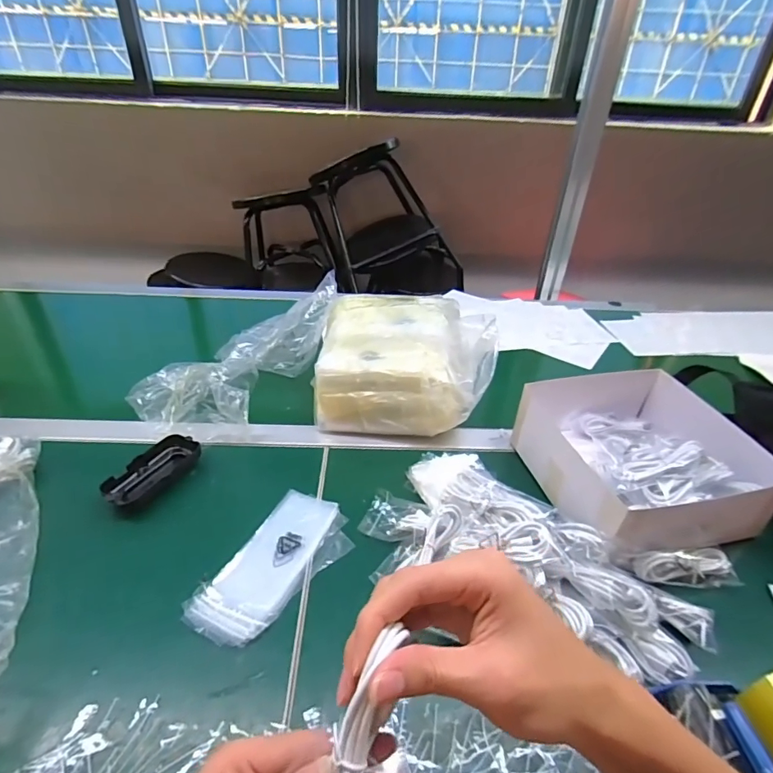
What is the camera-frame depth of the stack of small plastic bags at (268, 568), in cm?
46.4
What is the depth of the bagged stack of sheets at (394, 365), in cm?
66.5
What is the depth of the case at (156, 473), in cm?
54.5
